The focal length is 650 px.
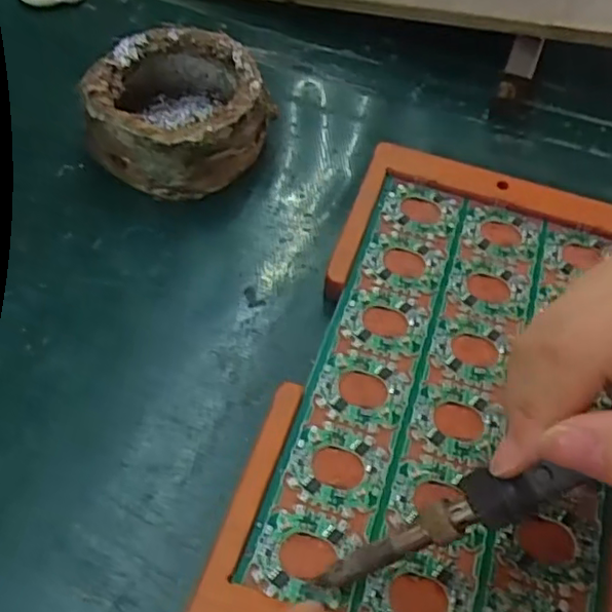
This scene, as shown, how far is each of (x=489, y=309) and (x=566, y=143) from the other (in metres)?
0.136

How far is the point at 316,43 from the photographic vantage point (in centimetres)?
39.2

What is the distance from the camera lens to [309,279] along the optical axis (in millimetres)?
306

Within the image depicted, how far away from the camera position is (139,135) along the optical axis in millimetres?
293

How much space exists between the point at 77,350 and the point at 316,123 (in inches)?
7.04

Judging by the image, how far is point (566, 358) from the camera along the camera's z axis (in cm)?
17.7

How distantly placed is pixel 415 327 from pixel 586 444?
0.117 metres

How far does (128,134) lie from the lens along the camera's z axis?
0.295 metres

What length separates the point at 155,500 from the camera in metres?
0.244

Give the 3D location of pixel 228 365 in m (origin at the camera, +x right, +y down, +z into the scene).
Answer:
(-0.033, 0.025, 0.277)

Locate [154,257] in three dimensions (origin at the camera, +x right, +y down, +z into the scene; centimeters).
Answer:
(-7.0, -2.3, 30.4)

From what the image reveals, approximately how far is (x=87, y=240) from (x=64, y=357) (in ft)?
0.201

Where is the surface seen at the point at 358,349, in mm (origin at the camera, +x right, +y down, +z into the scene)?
(22, 18, 273)

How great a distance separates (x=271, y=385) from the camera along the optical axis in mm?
273

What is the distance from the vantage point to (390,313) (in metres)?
0.285

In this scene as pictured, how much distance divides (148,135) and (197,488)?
15.5cm

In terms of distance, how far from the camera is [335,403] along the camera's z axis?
0.257 m

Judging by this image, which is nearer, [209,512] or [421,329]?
[209,512]

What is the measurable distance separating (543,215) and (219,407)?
18.1 cm

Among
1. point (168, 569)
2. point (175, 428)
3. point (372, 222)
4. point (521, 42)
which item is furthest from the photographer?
point (521, 42)

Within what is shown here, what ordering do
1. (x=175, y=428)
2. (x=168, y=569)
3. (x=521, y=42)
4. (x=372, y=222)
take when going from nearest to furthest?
1. (x=168, y=569)
2. (x=175, y=428)
3. (x=372, y=222)
4. (x=521, y=42)

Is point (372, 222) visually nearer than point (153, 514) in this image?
No

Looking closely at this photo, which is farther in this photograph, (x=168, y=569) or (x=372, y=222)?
(x=372, y=222)
